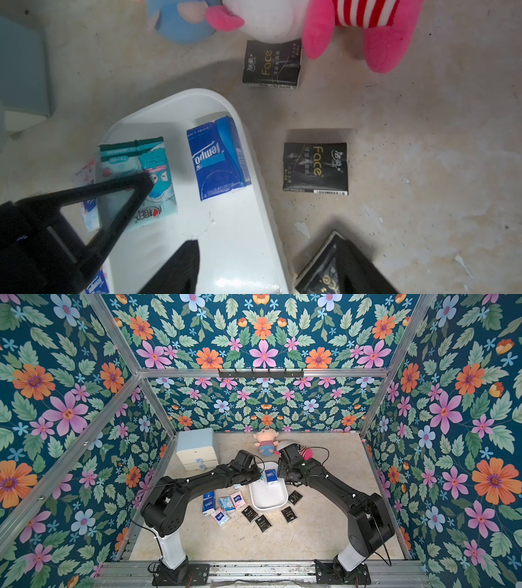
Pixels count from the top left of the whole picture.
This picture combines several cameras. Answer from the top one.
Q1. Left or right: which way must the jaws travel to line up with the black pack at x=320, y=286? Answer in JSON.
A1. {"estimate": "right"}

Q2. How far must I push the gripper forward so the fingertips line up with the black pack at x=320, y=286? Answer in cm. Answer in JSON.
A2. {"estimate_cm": 4.8}

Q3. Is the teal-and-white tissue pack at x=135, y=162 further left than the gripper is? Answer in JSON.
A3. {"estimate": true}

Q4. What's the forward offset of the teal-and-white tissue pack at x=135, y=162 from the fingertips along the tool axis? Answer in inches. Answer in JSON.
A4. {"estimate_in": 3.5}

